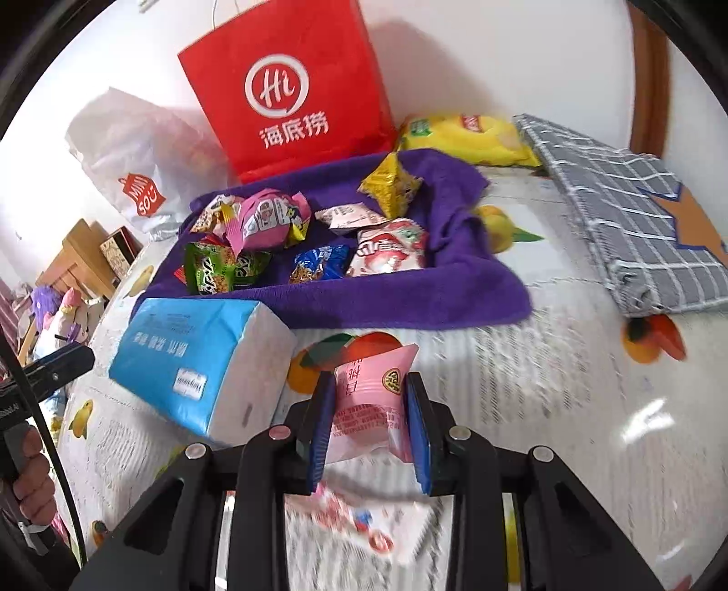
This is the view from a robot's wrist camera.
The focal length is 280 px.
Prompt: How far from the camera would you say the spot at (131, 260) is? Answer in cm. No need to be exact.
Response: I'd say 62 cm.

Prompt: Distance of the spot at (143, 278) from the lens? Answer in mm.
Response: About 343 mm.

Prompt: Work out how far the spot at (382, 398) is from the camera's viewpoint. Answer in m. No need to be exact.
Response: 0.10 m, roughly.

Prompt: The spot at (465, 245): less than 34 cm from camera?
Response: yes

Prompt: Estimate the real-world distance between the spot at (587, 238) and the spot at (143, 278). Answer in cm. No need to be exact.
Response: They're about 58 cm apart.

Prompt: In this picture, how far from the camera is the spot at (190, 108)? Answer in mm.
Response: Looks like 335 mm.

